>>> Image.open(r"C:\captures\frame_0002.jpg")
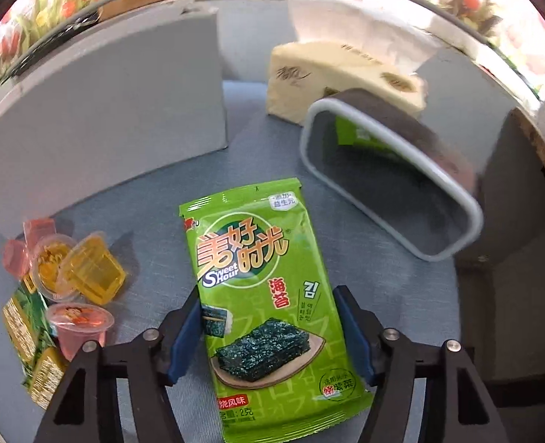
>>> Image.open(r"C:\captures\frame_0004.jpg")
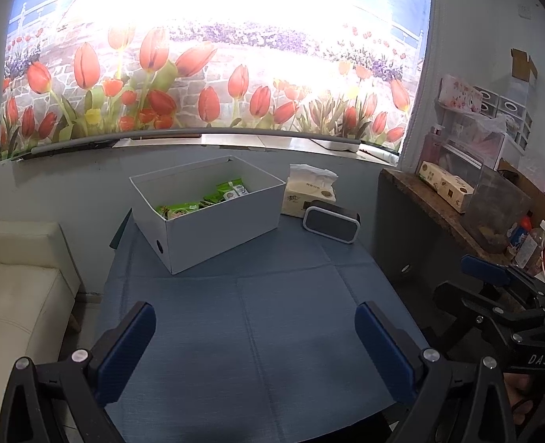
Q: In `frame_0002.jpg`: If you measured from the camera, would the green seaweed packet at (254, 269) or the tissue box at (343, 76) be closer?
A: green seaweed packet
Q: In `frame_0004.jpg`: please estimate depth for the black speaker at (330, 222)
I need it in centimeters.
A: 57.8
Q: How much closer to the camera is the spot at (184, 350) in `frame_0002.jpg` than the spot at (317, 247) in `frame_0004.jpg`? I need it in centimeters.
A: 48.2
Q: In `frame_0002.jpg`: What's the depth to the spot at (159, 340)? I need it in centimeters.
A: 7.0
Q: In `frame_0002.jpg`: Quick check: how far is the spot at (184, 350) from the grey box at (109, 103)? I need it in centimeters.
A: 15.1
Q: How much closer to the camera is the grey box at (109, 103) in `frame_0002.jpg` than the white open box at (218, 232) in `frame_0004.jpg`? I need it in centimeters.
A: 34.4
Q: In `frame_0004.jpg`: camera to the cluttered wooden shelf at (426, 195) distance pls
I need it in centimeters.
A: 70.6
